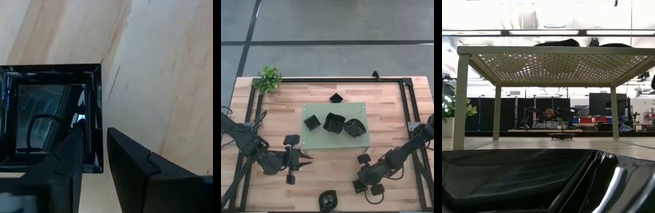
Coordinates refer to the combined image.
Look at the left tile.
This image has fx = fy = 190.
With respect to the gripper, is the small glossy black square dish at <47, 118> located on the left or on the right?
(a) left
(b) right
a
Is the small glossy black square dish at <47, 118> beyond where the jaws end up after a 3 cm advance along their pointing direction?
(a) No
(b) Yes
a
